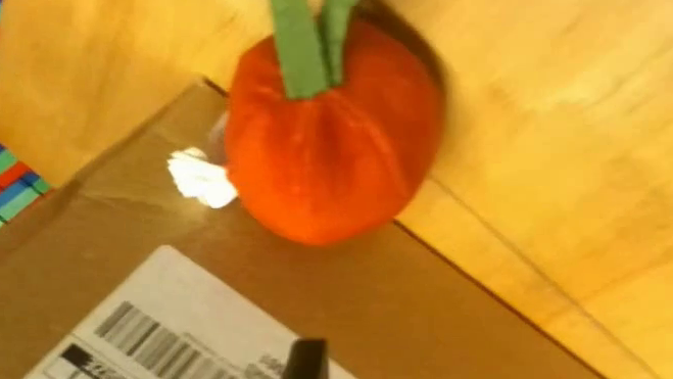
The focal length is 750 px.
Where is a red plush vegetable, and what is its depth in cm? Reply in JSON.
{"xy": [330, 150], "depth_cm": 24.4}
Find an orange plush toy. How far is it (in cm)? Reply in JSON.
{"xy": [334, 99], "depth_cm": 24.1}
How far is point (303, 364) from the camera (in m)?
0.142
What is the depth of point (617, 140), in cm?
26.3
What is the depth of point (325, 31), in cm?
23.7
